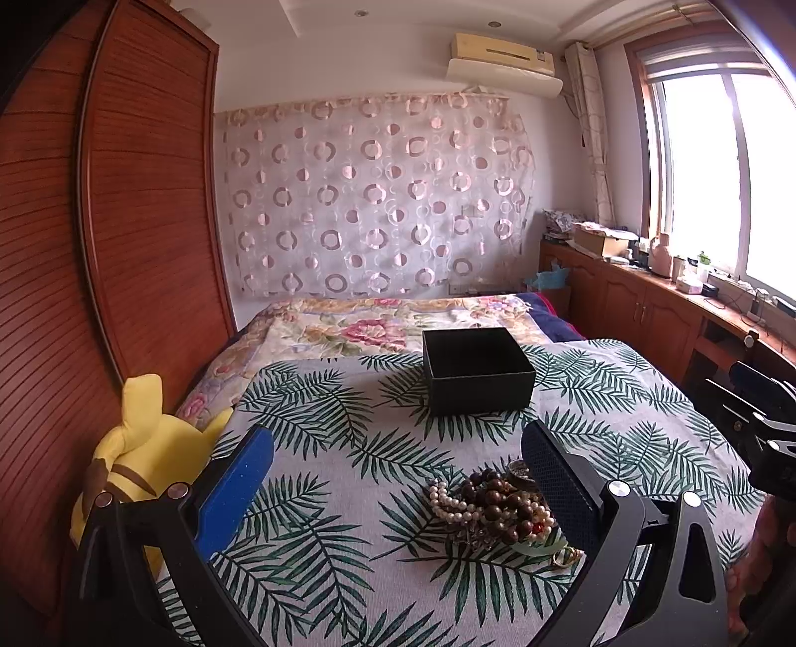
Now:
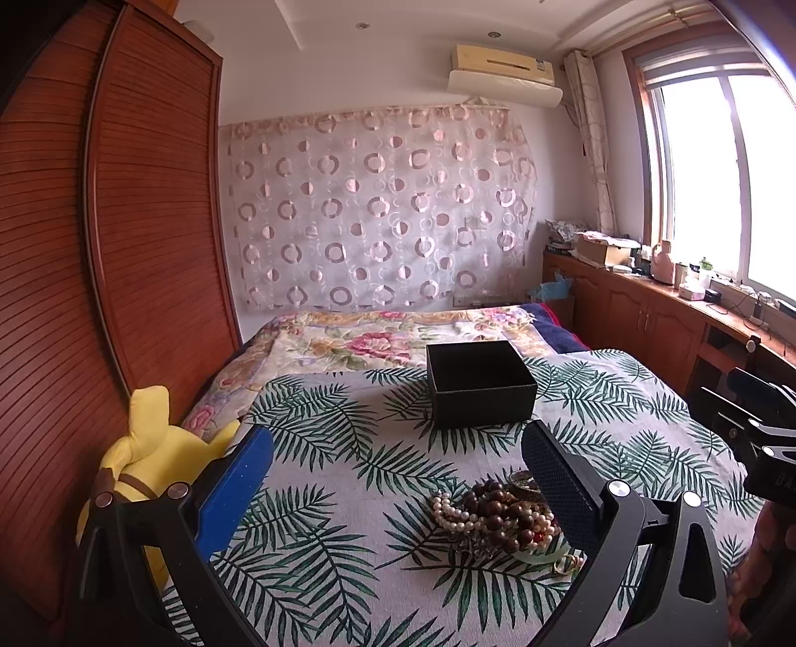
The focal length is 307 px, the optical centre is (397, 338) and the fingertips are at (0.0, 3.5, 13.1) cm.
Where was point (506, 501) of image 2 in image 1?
[504, 490]
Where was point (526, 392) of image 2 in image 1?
[524, 379]
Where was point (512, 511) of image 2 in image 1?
[511, 501]
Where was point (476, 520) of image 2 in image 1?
[474, 511]
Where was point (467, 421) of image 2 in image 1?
[464, 408]
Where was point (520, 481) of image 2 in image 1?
[518, 470]
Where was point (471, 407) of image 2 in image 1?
[468, 393]
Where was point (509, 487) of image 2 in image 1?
[507, 477]
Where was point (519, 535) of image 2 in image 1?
[517, 526]
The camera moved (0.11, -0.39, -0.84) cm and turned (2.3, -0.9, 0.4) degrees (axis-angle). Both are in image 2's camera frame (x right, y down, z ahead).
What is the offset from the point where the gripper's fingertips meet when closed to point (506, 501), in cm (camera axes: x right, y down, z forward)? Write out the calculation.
Match in image 1: (504, 490)
Lens distortion: too large to triangulate
Depth ≈ 22.7 cm
Right of the camera ≈ 9.4 cm
Down from the camera ≈ 14.1 cm
Offset = (right, down, depth) - fingertips = (9.4, 14.1, 22.7) - (0.0, 3.5, 13.1) = (9.4, 10.6, 9.6) cm
Would the fingertips close on that exact spot? no
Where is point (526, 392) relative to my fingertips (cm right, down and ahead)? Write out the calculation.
Match in image 1: (524, 379)
Lens distortion: small
Without the rotation = (524, 379) rotated by (-2.3, 0.9, -0.4) degrees = (531, 391)
Disparity in x = 531 - 526 = 5 px, too small to triangulate
Depth ≈ 34.1 cm
Right of the camera ≈ 15.5 cm
Down from the camera ≈ 6.4 cm
Offset = (right, down, depth) - fingertips = (15.5, 6.4, 34.1) - (0.0, 3.5, 13.1) = (15.5, 2.9, 21.0) cm
Would the fingertips close on that exact spot? no
